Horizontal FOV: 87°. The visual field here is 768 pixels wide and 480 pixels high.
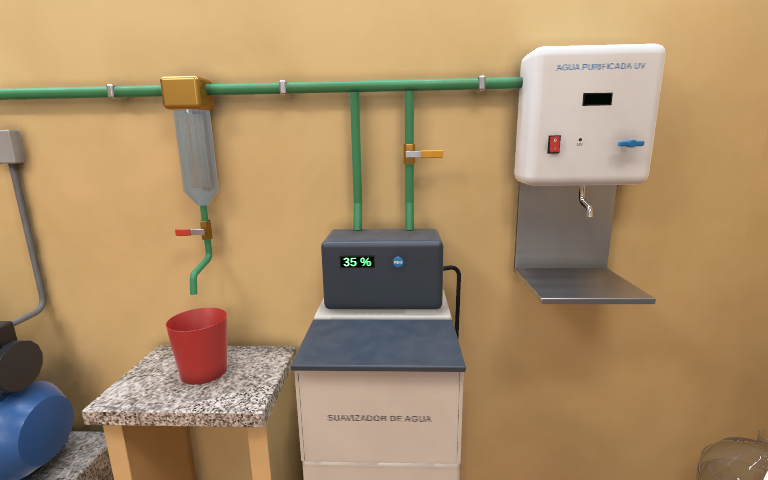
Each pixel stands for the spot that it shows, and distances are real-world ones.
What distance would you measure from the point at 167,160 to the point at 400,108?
666 millimetres

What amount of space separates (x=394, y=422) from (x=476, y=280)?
19.69 inches

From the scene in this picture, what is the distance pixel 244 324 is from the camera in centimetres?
125.2

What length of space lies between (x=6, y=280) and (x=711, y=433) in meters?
2.242

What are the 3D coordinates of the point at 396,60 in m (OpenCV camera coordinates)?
(0.032, -0.465, 1.053)

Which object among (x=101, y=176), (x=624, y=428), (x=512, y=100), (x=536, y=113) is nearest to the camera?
(x=536, y=113)

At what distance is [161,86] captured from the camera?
100.7 centimetres

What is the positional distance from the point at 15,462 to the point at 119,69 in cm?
106.7

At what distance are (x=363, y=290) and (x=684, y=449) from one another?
118.1cm

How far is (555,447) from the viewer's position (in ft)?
4.305

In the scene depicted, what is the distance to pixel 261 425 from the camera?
3.149ft

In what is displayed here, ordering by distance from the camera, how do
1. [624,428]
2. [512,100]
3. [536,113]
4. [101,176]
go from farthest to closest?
[624,428], [101,176], [512,100], [536,113]

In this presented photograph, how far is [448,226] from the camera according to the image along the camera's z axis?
1.152 metres

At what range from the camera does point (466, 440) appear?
4.328 ft

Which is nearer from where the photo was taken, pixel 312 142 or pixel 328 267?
pixel 328 267

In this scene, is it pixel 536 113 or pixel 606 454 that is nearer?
pixel 536 113

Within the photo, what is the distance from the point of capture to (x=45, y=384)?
118.8 cm

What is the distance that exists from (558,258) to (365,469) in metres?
0.745

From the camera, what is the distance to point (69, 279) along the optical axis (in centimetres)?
123.9

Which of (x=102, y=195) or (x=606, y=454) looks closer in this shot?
(x=102, y=195)

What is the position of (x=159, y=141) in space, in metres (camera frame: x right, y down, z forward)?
(-0.623, -0.273, 1.128)

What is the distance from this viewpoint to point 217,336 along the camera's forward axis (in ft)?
3.492

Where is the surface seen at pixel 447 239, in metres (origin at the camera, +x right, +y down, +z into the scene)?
(0.182, -0.001, 1.162)
